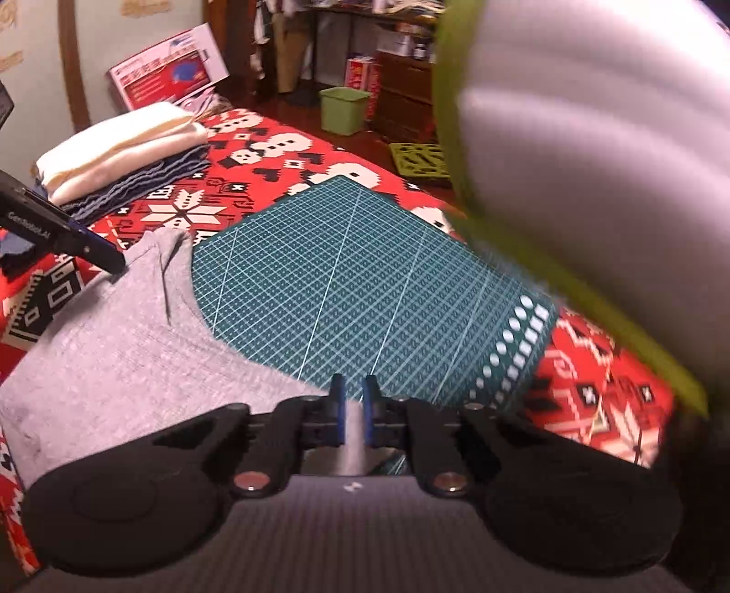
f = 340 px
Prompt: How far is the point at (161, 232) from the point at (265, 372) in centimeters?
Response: About 17.6 centimeters

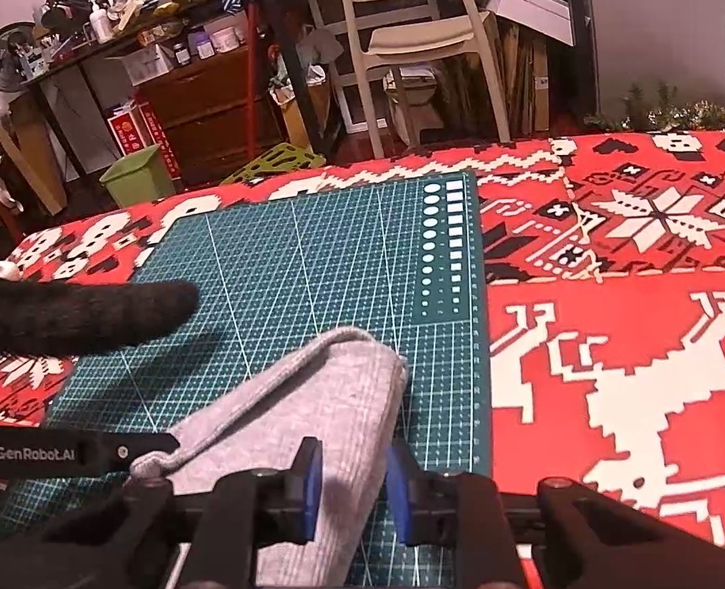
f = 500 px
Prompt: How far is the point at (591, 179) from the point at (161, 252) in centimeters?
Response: About 38.5 centimeters

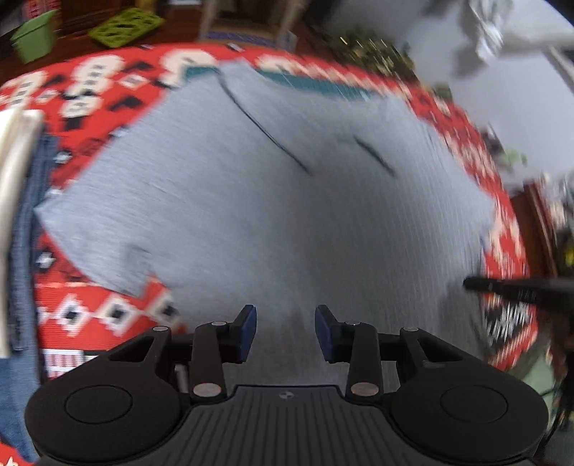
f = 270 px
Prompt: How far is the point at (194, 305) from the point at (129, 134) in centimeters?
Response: About 17.6 centimeters

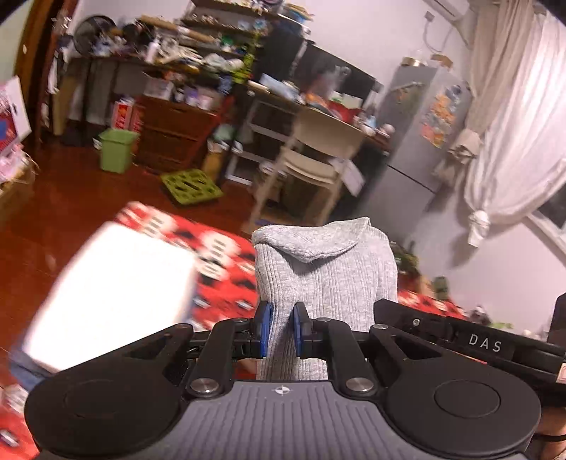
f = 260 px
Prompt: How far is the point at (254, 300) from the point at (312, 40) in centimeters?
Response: About 189.1 centimeters

